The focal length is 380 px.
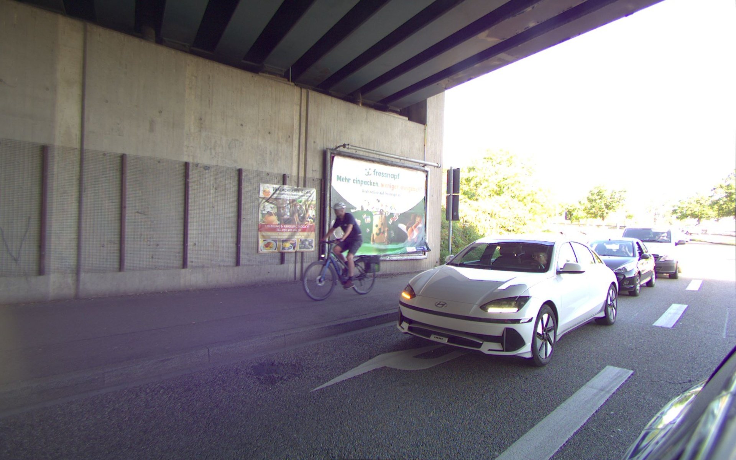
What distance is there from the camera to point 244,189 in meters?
8.17

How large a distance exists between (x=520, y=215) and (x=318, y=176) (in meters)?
45.1

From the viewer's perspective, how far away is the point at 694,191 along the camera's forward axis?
191 feet

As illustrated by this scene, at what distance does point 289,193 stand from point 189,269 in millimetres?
2662

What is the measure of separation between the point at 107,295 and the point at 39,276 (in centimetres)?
97

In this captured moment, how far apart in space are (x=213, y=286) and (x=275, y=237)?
1662mm

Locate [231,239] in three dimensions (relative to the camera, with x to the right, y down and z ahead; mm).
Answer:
(-2766, 278, 7996)

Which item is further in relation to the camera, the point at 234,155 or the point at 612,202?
the point at 612,202

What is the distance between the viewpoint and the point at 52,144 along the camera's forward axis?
20.0 feet

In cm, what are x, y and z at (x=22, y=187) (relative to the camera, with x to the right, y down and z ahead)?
(-525, -57, 587)

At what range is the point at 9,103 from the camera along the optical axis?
18.9 ft

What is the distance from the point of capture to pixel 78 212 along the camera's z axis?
6.33 metres

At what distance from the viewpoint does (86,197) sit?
6384mm

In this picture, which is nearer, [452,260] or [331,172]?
[452,260]

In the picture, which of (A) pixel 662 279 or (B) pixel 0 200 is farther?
(A) pixel 662 279

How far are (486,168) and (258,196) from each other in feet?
181

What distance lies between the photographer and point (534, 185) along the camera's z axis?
52924mm

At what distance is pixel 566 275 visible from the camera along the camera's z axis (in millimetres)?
4939

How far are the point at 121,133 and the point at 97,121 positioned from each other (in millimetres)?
371

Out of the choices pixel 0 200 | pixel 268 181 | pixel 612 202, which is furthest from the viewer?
pixel 612 202

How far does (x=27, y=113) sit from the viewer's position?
5.90m

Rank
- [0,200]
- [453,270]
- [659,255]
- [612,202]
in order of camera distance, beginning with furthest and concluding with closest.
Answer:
[612,202] > [659,255] > [0,200] > [453,270]

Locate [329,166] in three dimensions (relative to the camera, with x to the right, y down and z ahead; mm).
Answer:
(-824, -1398, 9383)
